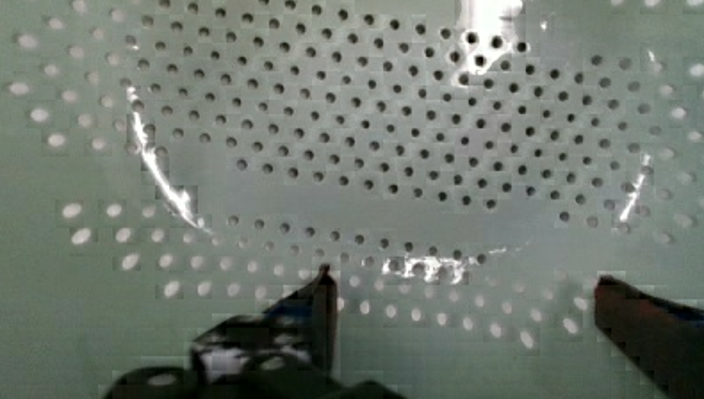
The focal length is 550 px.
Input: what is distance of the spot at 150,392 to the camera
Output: approx. 9.5 cm
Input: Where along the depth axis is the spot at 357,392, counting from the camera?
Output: approx. 8.7 cm
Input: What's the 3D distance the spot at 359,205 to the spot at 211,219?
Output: approx. 5.1 cm
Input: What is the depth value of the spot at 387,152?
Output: approx. 18.6 cm
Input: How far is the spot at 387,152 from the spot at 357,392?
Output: approx. 10.9 cm
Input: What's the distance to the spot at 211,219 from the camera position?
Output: approx. 19.1 cm
